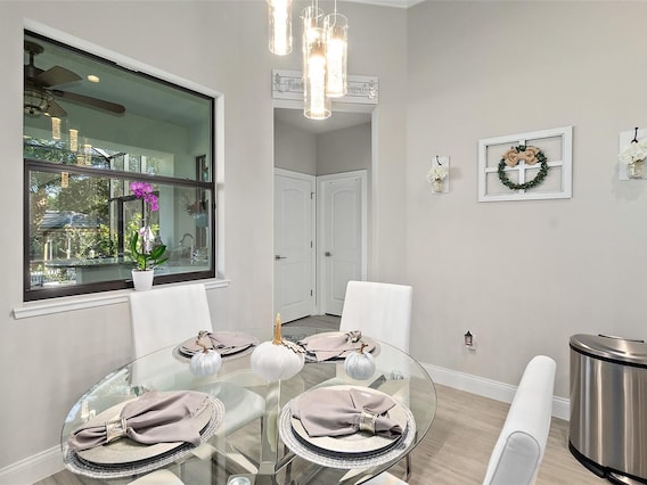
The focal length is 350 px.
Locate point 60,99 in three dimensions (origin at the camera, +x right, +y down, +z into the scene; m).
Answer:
(-1.55, -0.84, 2.14)

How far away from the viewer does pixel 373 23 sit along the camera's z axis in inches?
127

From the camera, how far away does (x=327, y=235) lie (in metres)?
5.34

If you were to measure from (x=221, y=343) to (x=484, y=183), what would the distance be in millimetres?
2332

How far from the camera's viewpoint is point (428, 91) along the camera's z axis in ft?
10.4

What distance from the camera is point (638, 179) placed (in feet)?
7.19

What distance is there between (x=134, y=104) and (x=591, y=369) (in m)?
3.35

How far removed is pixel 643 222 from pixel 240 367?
260cm

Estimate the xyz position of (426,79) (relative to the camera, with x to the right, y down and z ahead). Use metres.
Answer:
(0.94, -1.49, 3.18)

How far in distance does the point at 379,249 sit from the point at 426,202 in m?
0.61

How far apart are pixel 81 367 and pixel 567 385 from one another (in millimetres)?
3199

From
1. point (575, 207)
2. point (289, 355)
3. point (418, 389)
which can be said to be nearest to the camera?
point (289, 355)

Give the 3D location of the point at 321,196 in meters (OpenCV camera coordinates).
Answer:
(-0.02, -0.69, 5.31)

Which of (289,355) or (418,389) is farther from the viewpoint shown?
(418,389)

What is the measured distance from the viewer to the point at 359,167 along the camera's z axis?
485cm

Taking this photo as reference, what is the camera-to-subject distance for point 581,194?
242 cm

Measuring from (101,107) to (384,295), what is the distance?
85.7 inches

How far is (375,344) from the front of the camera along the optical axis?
5.97 feet

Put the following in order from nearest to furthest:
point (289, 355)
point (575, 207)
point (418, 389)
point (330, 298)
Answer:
1. point (289, 355)
2. point (418, 389)
3. point (575, 207)
4. point (330, 298)

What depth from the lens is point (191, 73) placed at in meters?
2.65

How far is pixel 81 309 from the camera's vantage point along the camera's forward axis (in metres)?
2.08

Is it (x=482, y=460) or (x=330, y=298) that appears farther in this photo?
(x=330, y=298)

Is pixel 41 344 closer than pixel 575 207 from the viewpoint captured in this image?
Yes
